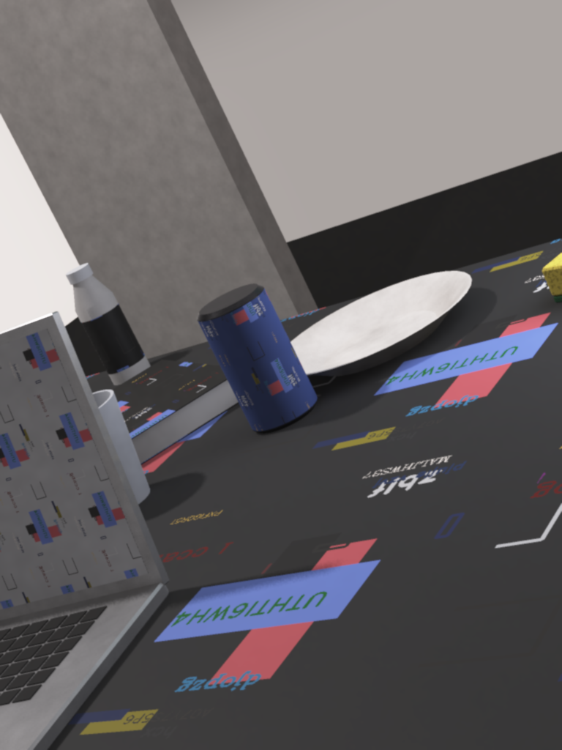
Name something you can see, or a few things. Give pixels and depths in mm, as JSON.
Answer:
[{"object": "bottle", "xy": [106, 326], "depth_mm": 1724}, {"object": "can", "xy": [257, 358], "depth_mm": 1285}]

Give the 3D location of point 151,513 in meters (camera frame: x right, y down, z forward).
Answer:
(-0.111, 0.119, 1.256)

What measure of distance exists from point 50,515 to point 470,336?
42.6 cm

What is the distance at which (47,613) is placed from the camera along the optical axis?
1112mm

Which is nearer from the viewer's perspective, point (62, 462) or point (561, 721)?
point (561, 721)

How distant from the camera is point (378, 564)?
37.59 inches

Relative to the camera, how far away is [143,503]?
1293 millimetres

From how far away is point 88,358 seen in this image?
6.61 meters

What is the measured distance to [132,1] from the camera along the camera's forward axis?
167.63 inches

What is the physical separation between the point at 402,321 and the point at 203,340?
331.8 cm

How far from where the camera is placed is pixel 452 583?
88.2cm

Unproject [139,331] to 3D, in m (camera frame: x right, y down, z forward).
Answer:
(-0.468, -0.144, 4.844)

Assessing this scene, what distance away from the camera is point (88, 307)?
67.62 inches

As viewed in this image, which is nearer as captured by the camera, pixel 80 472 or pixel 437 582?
pixel 437 582

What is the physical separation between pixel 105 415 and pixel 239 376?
12.3 cm

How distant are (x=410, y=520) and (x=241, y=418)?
42.1cm

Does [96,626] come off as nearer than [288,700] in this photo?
No

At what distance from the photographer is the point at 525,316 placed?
1.29m
